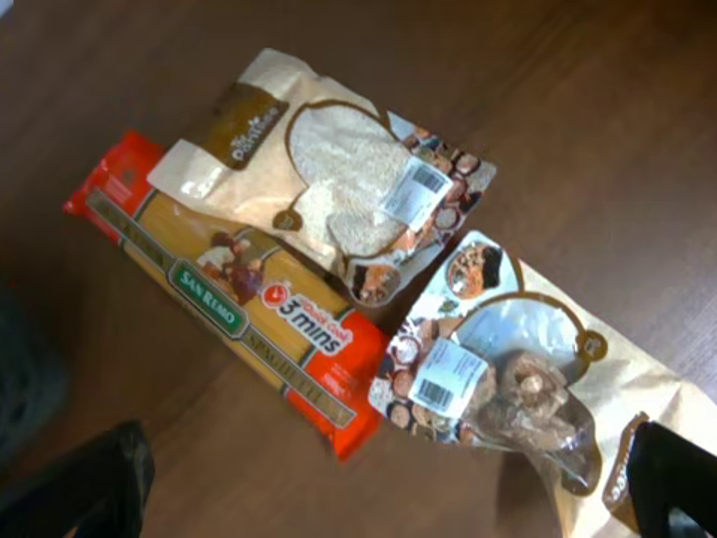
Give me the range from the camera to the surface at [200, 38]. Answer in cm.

44.8 centimeters.

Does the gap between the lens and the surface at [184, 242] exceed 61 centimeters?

No.

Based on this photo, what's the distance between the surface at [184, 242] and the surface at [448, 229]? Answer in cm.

20.4 centimeters.

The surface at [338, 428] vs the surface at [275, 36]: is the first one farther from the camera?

No.

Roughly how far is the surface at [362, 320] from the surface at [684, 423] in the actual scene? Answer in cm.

23.3 centimeters.

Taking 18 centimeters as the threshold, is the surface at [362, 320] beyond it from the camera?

Yes.

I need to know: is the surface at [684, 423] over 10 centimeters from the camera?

Yes.

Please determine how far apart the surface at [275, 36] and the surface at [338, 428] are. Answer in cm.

33.5 centimeters.

